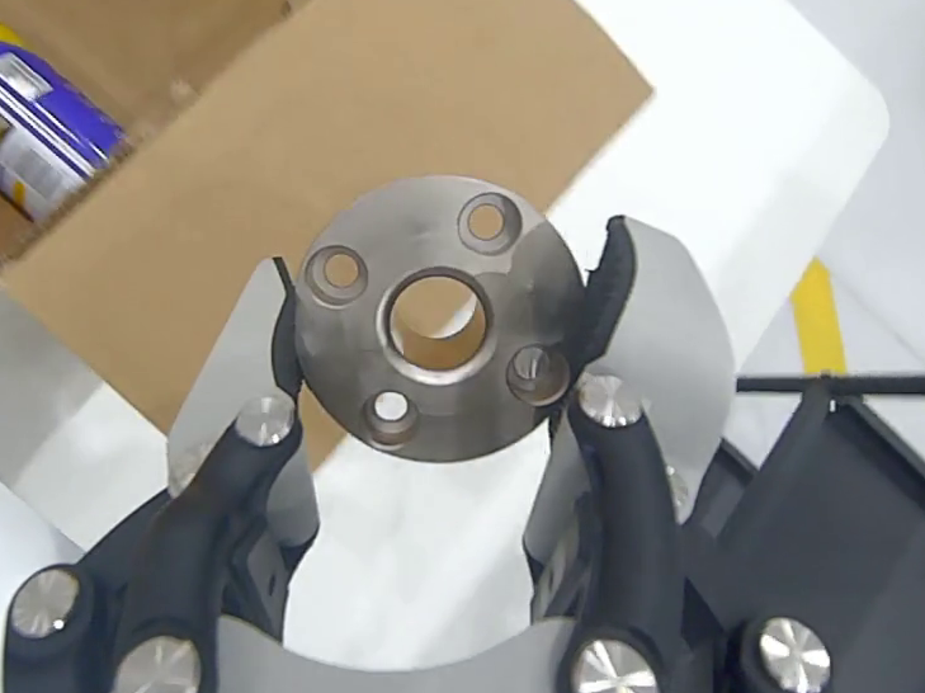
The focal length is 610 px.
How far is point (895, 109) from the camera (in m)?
1.282
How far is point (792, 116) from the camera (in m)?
0.440
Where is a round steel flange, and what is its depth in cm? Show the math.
Position in the image: (453, 386)
Edges: (439, 177), (439, 461)
Apparent span = 461 - 177 = 284 px
True span ~ 5.3 cm
Distance from the camera = focal length * true span / apparent span = 610 * 5.3 / 284 = 11.4 cm
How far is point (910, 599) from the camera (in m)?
0.646
